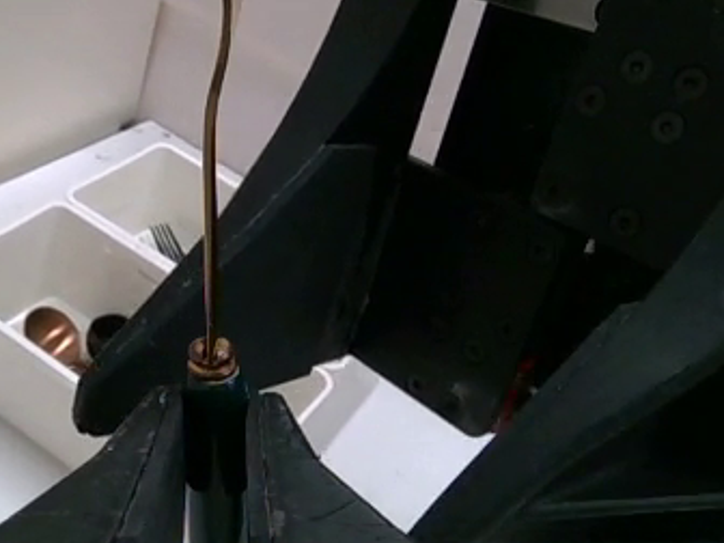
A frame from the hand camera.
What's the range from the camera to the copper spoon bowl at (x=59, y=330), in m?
0.634m or so.
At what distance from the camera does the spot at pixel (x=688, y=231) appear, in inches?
It's roughly 6.1in from the lens.
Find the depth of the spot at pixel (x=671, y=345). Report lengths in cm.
Depth: 12.2cm.
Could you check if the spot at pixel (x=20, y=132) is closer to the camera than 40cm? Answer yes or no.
no
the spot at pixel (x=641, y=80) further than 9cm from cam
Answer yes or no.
yes
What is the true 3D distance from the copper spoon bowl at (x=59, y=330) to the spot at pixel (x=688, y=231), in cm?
About 56.3cm, straight-line.
